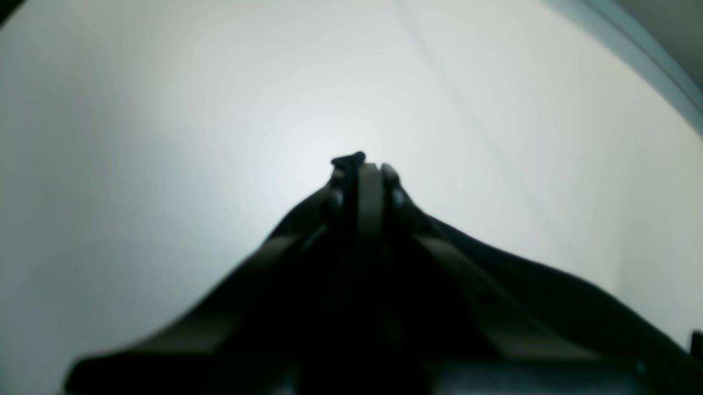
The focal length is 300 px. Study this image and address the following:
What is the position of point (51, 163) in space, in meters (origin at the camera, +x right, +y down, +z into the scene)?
(-0.194, -0.024, 0.186)

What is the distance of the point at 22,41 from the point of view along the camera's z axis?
0.199 meters

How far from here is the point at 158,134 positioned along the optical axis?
211 mm

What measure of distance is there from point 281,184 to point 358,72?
0.428 feet

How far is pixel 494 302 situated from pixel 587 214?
337 mm

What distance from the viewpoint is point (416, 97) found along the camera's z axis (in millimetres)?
290

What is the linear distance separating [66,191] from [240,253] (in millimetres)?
113

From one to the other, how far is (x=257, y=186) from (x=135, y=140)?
3.43 inches

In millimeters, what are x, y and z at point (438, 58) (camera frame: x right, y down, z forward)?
(83, -147, 308)

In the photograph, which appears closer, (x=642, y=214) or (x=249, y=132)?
(x=249, y=132)

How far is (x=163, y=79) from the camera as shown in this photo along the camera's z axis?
22.2cm

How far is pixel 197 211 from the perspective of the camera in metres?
0.207

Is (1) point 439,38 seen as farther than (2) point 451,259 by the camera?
Yes

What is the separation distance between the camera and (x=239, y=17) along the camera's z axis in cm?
25.5

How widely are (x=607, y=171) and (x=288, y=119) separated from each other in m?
0.360

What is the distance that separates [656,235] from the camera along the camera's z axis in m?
0.338

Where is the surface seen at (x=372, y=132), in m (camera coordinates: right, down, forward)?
(0.013, -0.061, 0.267)

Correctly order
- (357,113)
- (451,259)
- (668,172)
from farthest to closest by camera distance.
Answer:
1. (668,172)
2. (357,113)
3. (451,259)

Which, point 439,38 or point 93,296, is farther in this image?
point 439,38

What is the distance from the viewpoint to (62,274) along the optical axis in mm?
175

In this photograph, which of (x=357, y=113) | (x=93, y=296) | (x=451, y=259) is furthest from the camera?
(x=357, y=113)

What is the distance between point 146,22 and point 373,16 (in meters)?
0.198

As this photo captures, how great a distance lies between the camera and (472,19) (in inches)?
13.33
